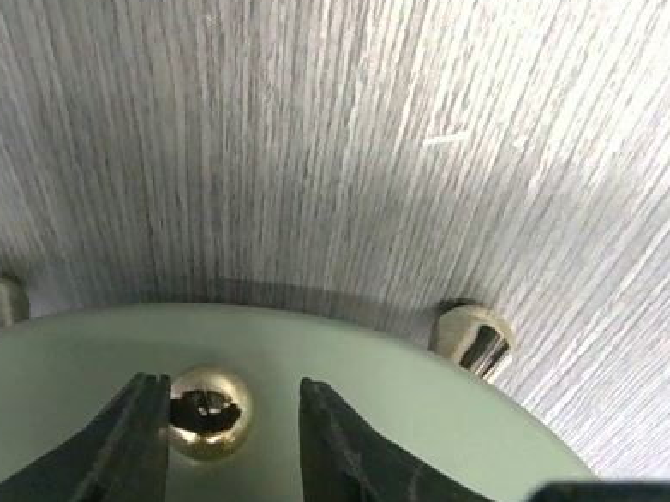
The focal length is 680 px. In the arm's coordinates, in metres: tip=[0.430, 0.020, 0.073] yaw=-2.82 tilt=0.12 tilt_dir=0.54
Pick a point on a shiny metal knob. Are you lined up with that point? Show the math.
Shiny metal knob: pixel (211, 412)
Going straight down, the gripper lands at: (261, 206)
Error right in the image ≈ -0.005 m
Error up in the image ≈ -0.009 m
Image right, in the arm's axes = (cos(yaw), sin(yaw)) = (cos(-2.82), sin(-2.82)) = (-0.949, -0.316)
Image up, in the arm's axes = (-sin(yaw), cos(yaw)) = (0.316, -0.949)
Move = error right × image right + error up × image up = -0.005 × (-0.949, -0.316) + (-0.009) × (0.316, -0.949) = (0.002, 0.010) m
Goal = tip + move = (0.430, 0.020) + (0.002, 0.010) = (0.432, 0.030) m
Length of the move = √(0.002² + 0.010²) = 0.010 m
Lined up (within 0.02 m)? 0.010 < 0.02, so yes
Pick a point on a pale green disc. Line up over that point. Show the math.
Pale green disc: pixel (43, 406)
Going straight down, the gripper lands at: (261, 206)
Error right in the image ≈ -0.047 m
Error up in the image ≈ -0.016 m
Image right, in the arm's axes = (cos(yaw), sin(yaw)) = (cos(-2.82), sin(-2.82)) = (-0.949, -0.316)
Image up, in the arm's axes = (-sin(yaw), cos(yaw)) = (0.316, -0.949)
Move = error right × image right + error up × image up = -0.047 × (-0.949, -0.316) + (-0.016) × (0.316, -0.949) = (0.040, 0.030) m
Goal = tip + move = (0.430, 0.020) + (0.040, 0.030) = (0.470, 0.050) m
Length of the move = √(0.040² + 0.030²) = 0.050 m
Already lined up (within 0.02 m)? 0.050 ≥ 0.02, so no
